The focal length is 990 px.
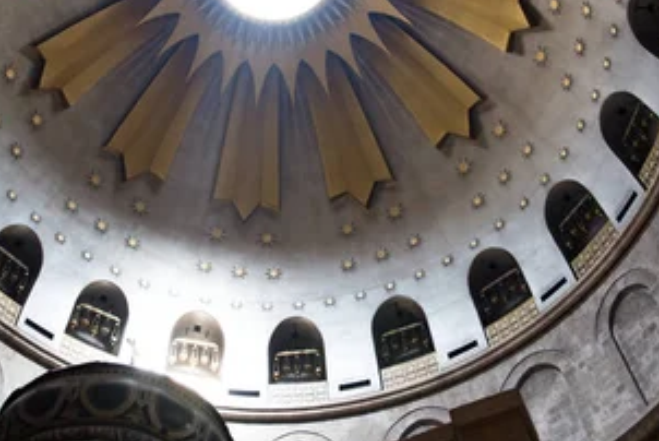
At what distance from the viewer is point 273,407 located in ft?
66.1

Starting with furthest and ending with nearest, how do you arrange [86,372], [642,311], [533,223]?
1. [533,223]
2. [642,311]
3. [86,372]

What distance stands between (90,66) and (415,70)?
7484mm

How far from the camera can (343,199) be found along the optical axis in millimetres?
23441

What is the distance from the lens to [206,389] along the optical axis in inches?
802

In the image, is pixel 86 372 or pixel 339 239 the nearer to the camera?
pixel 86 372

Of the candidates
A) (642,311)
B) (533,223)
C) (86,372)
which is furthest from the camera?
(533,223)

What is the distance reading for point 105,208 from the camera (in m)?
22.0

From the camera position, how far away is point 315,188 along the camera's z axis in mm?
23695

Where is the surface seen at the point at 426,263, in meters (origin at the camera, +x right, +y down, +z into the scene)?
(2.15, 0.93, 22.16)

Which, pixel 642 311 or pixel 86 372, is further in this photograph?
pixel 642 311

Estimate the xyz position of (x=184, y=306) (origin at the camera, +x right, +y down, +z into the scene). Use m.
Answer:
(-3.15, 1.86, 21.72)

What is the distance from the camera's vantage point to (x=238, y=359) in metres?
21.3

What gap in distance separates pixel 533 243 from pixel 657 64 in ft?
15.0

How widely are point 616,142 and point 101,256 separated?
35.9 feet

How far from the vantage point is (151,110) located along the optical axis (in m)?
23.1

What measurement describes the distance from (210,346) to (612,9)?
10750mm

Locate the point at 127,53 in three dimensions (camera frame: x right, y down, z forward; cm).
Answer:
(-469, -387, 2278)

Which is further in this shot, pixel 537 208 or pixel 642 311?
pixel 537 208

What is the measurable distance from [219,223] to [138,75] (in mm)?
3959

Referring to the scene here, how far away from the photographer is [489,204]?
21738mm

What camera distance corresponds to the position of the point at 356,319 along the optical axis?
72.2 feet

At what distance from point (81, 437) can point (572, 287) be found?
11.2 m
